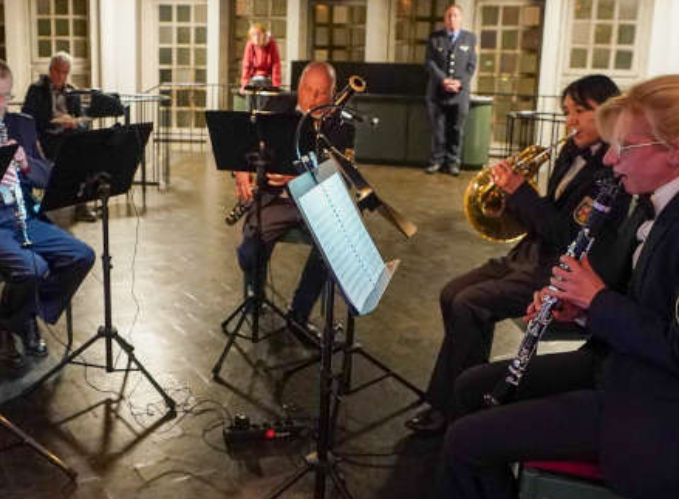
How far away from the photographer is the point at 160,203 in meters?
7.90

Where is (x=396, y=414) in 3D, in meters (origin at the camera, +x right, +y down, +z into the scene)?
(0.23, 0.68, 3.70)

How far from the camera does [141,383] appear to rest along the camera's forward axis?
3889 millimetres

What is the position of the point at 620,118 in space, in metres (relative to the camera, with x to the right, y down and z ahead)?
(0.66, -0.31, 2.21)

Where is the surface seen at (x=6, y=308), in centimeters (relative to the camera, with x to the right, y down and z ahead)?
(-146, 26, 388)

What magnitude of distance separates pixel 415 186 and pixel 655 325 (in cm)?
707

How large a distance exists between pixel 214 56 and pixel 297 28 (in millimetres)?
1163

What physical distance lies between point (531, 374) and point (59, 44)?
10.9m

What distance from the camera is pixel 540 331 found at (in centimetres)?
234

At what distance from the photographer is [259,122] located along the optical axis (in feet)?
12.3

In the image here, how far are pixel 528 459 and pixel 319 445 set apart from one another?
66cm

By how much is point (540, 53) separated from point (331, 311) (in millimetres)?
9438

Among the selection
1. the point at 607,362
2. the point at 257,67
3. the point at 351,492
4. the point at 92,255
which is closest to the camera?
the point at 607,362

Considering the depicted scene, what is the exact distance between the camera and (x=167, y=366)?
13.4ft

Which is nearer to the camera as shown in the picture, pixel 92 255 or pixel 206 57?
pixel 92 255

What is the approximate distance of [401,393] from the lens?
3915mm

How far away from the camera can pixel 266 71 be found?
32.7 ft

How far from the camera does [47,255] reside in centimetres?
398

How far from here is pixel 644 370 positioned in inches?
82.3

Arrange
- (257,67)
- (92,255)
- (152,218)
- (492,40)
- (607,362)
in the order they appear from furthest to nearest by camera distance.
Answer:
(492,40)
(257,67)
(152,218)
(92,255)
(607,362)

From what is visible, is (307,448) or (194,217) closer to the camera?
(307,448)

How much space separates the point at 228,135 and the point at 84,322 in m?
1.43

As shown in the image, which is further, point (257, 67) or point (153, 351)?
point (257, 67)
